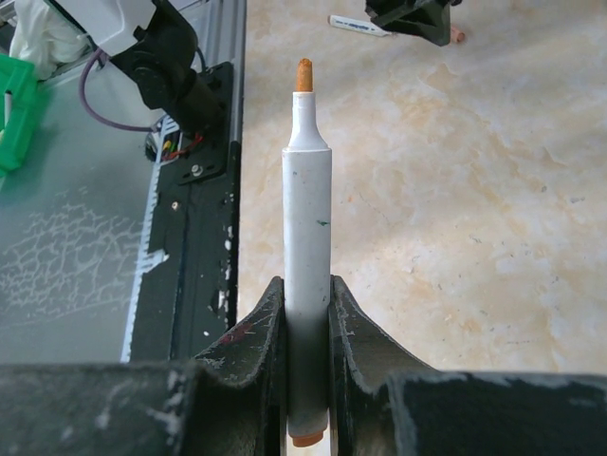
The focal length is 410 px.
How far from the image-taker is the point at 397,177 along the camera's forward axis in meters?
0.390

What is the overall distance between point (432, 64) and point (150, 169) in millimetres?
375

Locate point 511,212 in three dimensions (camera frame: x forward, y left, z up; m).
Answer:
(0.327, -0.171, 0.013)

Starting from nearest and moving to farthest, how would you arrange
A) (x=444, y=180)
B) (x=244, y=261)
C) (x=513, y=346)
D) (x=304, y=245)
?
(x=304, y=245), (x=513, y=346), (x=444, y=180), (x=244, y=261)

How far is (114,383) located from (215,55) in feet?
2.157

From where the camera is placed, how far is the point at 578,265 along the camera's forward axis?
0.946ft

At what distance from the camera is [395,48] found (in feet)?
1.538

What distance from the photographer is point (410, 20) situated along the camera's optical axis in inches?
14.12

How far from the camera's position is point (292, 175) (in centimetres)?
9.9

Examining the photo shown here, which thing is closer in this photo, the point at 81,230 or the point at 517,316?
the point at 517,316

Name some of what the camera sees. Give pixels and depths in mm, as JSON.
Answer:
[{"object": "pen", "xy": [307, 219], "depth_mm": 102}]

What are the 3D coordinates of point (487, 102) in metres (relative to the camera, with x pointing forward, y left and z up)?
(0.384, -0.176, 0.120)

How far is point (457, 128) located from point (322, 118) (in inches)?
6.03

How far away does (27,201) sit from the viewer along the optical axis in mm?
651

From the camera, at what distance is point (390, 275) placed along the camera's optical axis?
34.9 centimetres

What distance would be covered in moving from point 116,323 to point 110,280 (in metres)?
0.059

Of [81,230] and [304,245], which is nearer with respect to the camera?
[304,245]

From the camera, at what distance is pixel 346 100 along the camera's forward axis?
1.526 ft
